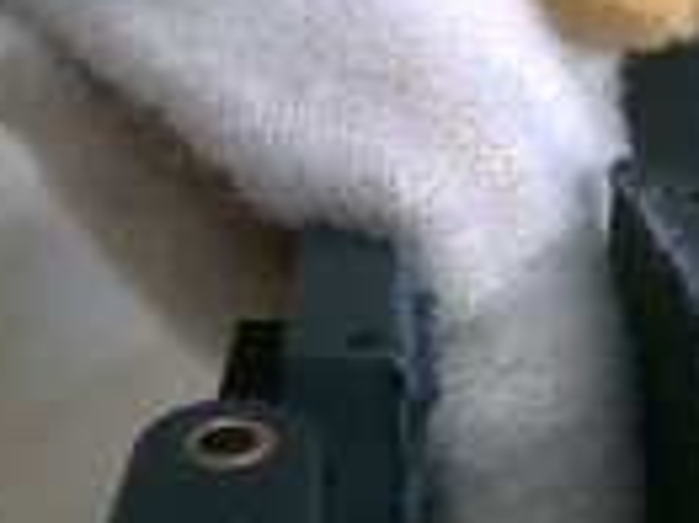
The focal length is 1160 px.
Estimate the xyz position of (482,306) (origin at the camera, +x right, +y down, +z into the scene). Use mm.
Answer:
(11, 4, 93)

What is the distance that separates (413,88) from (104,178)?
0.033m

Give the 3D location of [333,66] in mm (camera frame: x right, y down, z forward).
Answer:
(-1, -16, 93)

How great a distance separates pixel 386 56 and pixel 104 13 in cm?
2.4

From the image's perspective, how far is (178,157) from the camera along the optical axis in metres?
0.105

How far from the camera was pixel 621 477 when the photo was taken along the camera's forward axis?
0.091 m

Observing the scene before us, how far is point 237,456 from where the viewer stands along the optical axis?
0.069 m

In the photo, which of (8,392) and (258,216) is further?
(8,392)

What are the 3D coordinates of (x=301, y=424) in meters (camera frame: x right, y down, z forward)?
(-0.003, 0.010, 0.072)

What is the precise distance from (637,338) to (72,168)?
0.182 feet

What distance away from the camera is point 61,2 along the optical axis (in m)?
0.099

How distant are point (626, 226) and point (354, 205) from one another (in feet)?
0.074

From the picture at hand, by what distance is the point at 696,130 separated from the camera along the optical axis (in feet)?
0.401

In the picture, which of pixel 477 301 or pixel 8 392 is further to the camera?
pixel 8 392

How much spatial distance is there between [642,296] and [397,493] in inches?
1.04

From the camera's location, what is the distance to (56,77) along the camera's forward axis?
0.338 feet

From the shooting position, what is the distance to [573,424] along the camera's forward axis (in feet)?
0.298

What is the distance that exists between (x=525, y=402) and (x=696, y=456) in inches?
0.66

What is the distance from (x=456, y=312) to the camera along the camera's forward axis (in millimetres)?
93

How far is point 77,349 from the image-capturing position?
24.6cm
